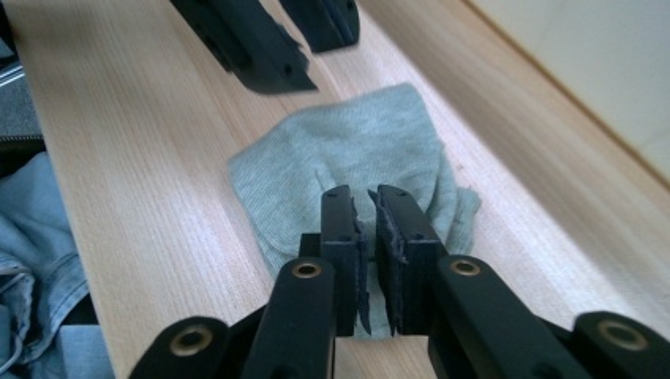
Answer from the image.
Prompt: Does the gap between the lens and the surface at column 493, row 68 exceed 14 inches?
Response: no

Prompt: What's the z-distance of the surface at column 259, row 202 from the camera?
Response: 4.7 inches

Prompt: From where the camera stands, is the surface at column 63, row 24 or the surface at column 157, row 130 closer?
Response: the surface at column 157, row 130

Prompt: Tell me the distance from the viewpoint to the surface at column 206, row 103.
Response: 6.6 inches

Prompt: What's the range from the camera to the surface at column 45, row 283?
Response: 7.7 inches

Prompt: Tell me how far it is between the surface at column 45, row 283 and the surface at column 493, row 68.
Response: 10.5 inches

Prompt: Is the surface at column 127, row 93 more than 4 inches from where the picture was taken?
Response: yes

